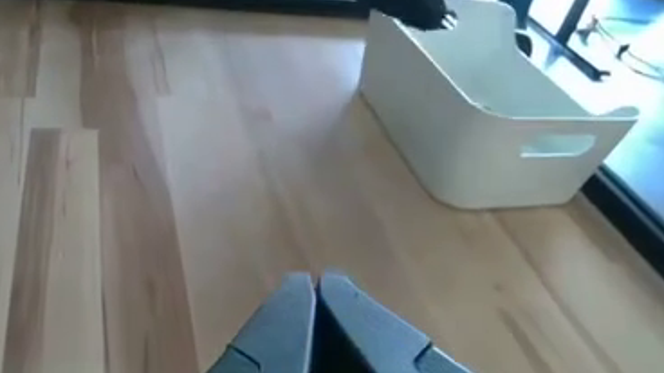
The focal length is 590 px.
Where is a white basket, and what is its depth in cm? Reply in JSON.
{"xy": [502, 145], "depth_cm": 37.3}
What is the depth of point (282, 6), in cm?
62.1
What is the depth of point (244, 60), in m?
0.530
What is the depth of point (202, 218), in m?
0.357
